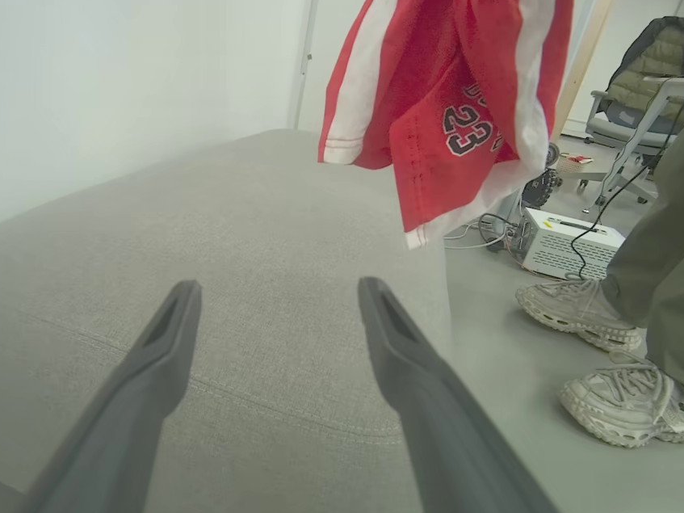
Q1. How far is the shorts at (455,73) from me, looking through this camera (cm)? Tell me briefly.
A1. Close to 25.1 centimeters.

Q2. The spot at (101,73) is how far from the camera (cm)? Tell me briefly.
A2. 63.9 centimeters from the camera.

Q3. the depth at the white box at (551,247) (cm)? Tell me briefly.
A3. 138.5 centimeters or so.

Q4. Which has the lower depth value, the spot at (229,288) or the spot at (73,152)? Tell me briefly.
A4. The spot at (229,288).

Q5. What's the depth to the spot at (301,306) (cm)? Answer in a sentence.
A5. It's about 35.6 centimeters away.

